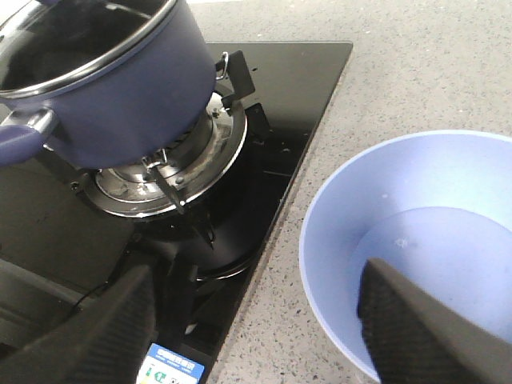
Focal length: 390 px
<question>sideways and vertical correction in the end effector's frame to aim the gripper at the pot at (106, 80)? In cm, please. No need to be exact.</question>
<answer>Shift 9 cm to the left and 4 cm up.</answer>
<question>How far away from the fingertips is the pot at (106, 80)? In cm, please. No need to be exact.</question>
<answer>That's about 19 cm.</answer>
